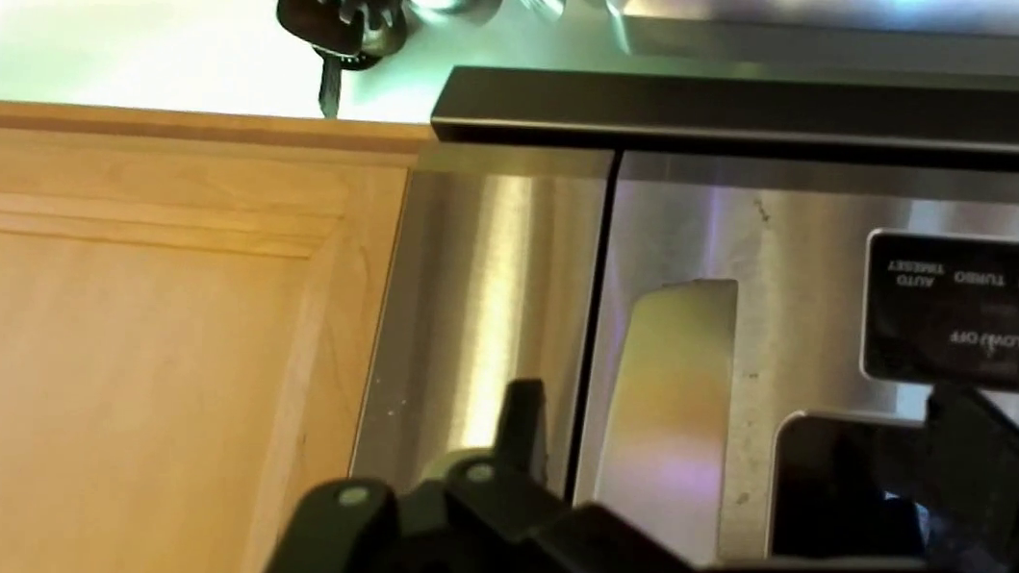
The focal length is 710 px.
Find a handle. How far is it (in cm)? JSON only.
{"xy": [672, 412], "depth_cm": 20.2}
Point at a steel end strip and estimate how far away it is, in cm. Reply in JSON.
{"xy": [468, 317], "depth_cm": 24.0}
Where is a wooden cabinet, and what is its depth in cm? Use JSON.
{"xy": [160, 385], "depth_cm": 34.4}
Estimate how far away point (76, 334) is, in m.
0.357
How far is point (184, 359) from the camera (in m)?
0.345
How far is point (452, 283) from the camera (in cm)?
24.4
